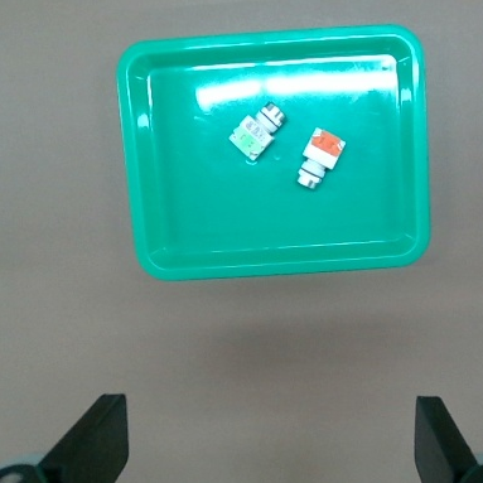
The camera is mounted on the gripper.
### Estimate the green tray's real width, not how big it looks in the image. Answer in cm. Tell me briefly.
Edge to edge, the green tray spans 32.9 cm.

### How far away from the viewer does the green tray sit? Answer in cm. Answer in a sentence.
The distance from the camera to the green tray comes out to 57.2 cm.

